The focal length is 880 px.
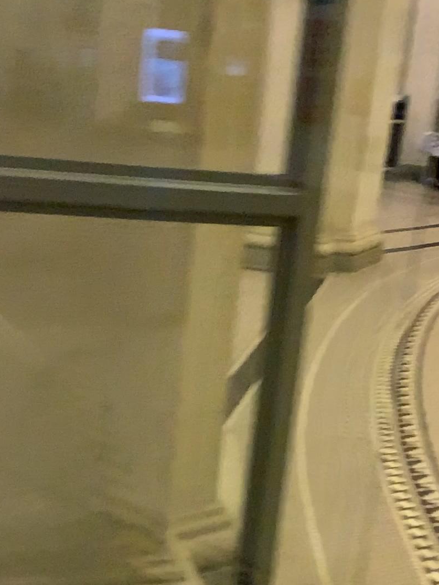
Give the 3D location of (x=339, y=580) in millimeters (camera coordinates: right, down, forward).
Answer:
(338, 809, 2404)

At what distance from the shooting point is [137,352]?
186 cm

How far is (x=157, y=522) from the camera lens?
1.97 meters

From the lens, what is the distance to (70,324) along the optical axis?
1803 millimetres

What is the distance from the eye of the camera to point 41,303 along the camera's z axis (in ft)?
5.83

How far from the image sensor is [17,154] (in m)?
1.66

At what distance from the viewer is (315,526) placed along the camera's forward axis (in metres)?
2.70

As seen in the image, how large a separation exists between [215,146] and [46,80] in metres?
0.38

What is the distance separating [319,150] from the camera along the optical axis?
1.40 m

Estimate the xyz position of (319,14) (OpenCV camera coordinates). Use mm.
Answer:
(150, -415, 1348)

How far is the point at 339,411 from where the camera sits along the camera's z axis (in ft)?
12.0

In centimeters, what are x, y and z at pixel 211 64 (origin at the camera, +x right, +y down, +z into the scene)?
(-2, -45, 178)

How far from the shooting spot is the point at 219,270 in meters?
2.08
